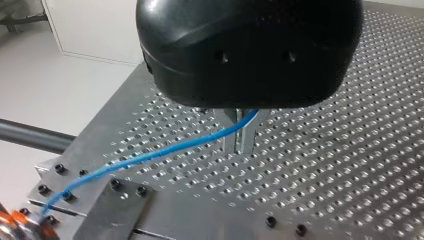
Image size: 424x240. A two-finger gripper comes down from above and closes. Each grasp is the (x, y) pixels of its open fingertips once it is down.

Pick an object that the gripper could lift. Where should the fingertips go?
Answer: [[146, 172], [148, 151]]

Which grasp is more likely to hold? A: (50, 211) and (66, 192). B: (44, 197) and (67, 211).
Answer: B

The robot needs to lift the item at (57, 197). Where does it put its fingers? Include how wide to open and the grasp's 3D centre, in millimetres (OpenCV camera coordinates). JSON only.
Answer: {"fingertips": [[50, 194], [69, 208]], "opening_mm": 28, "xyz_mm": [-159, 77, 314]}

